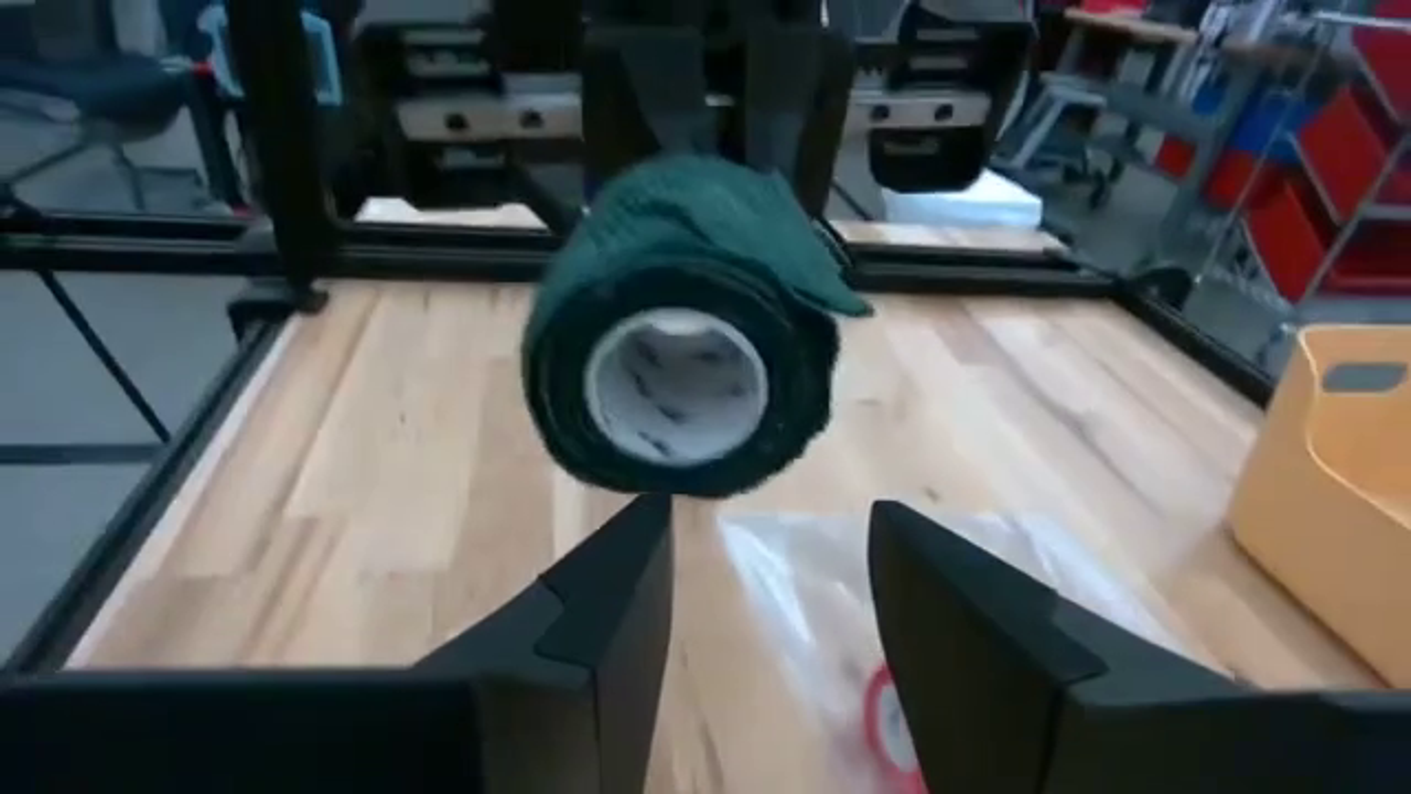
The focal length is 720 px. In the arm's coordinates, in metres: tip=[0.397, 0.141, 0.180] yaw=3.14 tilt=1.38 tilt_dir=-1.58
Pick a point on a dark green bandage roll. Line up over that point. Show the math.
Dark green bandage roll: at (693, 290)
Going straight down, the gripper lands at: (779, 522)
Gap right in the image: about -0.014 m
Gap up in the image: about 0.005 m
Image right, in the arm's axes = (cos(yaw), sin(yaw)) = (cos(3.14), sin(3.14)) = (-1.000, 0.002)
Image up, in the arm's axes = (-sin(yaw), cos(yaw)) = (-0.002, -1.000)
Move = gap right * image right + gap up * image up = -0.014 * (-1.000, 0.002) + 0.005 * (-0.002, -1.000) = (0.014, -0.005) m
New position = tip + move = (0.397, 0.141) + (0.014, -0.005) = (0.411, 0.136) m
Length of the move = sqrt(0.014^2 + (-0.005)^2) = 0.015 m
Lined up before moving (within 0.02 m)? 0.015 < 0.02, so yes
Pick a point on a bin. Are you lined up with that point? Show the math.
Bin: at (1319, 506)
Going straight down, the gripper lands at: (779, 522)
Gap right in the image: about 0.292 m
Gap up in the image: about 0.181 m
Image right, in the arm's axes = (cos(yaw), sin(yaw)) = (cos(3.14), sin(3.14)) = (-1.000, 0.002)
Image up, in the arm's axes = (-sin(yaw), cos(yaw)) = (-0.002, -1.000)
Move = gap right * image right + gap up * image up = 0.292 * (-1.000, 0.002) + 0.181 * (-0.002, -1.000) = (-0.292, -0.180) m
New position = tip + move = (0.397, 0.141) + (-0.292, -0.180) = (0.105, -0.039) m
Length of the move = sqrt((-0.292)^2 + (-0.180)^2) = 0.343 m
Lined up (within 0.02 m)? 0.343 >= 0.02, so no
